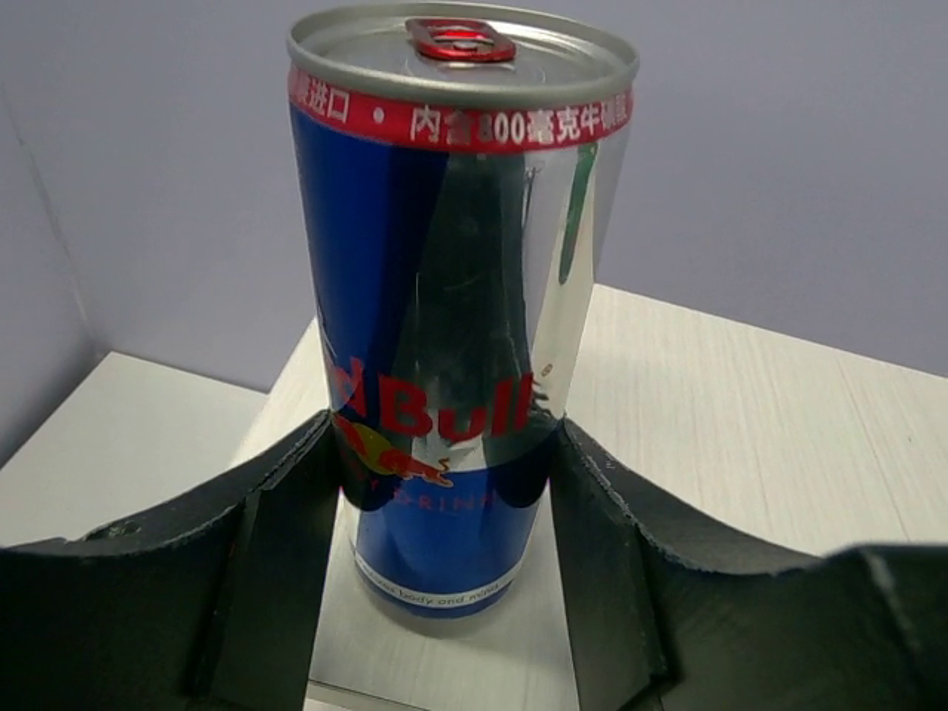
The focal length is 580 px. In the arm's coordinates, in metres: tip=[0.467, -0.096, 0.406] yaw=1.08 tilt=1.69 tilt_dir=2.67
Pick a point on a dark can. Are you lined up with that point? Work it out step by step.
Dark can: at (459, 129)
Where the gripper would land, going straight down: (448, 428)
Gap right in the image ≈ -0.014 m
Gap up in the image ≈ -0.021 m, after correcting for the viewing angle (in raw pixels, the point is above the landing spot)
Image right, in the arm's axes = (cos(yaw), sin(yaw)) = (cos(1.08), sin(1.08)) = (0.471, 0.882)
Image up, in the arm's axes = (-sin(yaw), cos(yaw)) = (-0.882, 0.471)
Move = gap right · image right + gap up · image up = -0.014 · (0.471, 0.882) + (-0.021) · (-0.882, 0.471) = (0.012, -0.022) m
Target = tip + move = (0.467, -0.096) + (0.012, -0.022) = (0.479, -0.118) m
Distance to move = √(0.012² + (-0.022)²) = 0.025 m
Lined up (within 0.02 m)? 0.025 ≥ 0.02, so no
